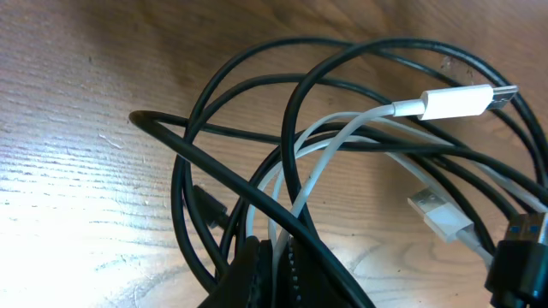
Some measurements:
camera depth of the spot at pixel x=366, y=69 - 24cm
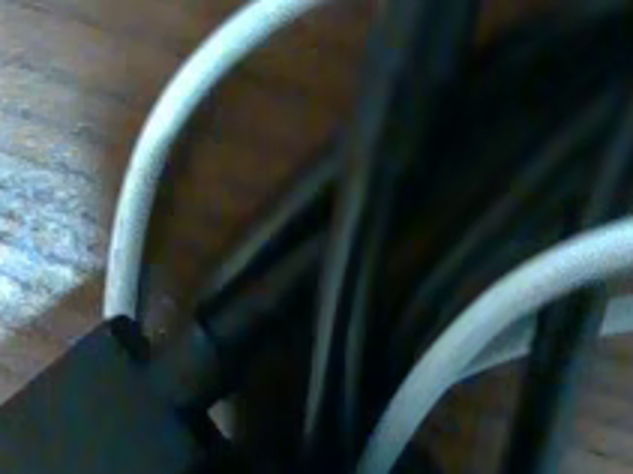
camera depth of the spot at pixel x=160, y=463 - 9cm
